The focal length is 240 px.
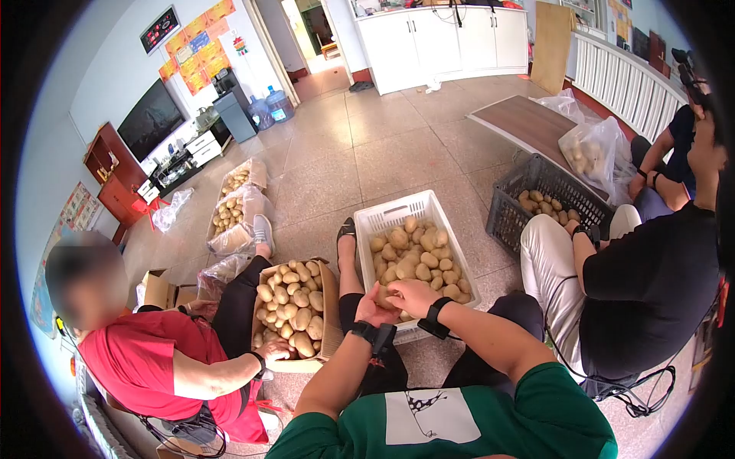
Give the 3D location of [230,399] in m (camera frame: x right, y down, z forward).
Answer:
(-0.431, 0.521, 0.449)

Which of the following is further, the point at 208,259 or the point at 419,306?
the point at 208,259

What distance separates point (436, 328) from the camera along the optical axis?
0.441m

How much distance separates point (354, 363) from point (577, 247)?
2.054 feet

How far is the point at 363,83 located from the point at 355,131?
1389 millimetres

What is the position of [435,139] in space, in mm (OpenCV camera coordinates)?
(448, -628, 1644)

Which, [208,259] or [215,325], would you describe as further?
[208,259]

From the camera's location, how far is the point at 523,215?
29.59 inches

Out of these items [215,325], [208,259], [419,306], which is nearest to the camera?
[419,306]

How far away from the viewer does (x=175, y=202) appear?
2.306 meters

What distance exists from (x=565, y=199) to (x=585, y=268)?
671 mm

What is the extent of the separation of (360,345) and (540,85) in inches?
145.11

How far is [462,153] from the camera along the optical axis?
57.19 inches

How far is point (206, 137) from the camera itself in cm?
263.9

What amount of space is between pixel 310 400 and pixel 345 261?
0.655 metres

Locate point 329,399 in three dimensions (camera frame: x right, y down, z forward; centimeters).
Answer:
(-8.6, 32.9, 34.4)

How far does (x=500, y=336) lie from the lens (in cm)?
32.0

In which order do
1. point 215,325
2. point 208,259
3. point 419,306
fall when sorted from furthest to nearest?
point 208,259
point 215,325
point 419,306

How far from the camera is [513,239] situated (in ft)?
2.903

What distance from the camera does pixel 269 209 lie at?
4.853ft

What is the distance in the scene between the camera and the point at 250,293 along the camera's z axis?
79.7 cm

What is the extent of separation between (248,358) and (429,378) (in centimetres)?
62.2
